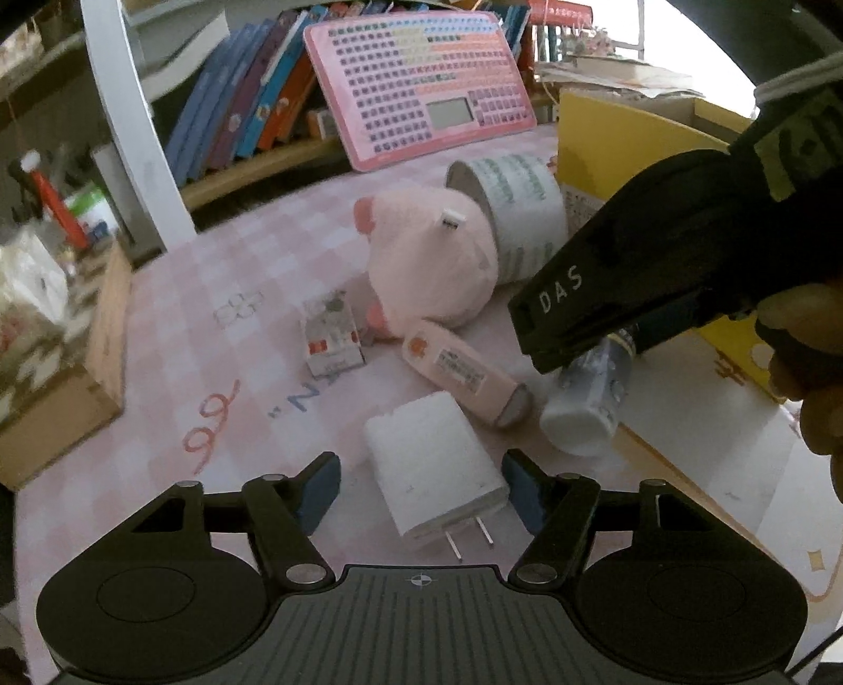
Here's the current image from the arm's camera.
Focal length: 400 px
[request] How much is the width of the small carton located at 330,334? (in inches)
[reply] 1.1 in.
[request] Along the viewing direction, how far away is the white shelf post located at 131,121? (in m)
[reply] 0.258 m.
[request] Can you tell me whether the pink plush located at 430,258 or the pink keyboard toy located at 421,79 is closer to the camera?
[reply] The pink plush.
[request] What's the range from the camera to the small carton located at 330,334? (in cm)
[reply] 21.5 cm.
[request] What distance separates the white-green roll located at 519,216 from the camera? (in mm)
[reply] 195 mm.
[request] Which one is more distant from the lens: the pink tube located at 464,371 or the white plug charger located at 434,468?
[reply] The pink tube.
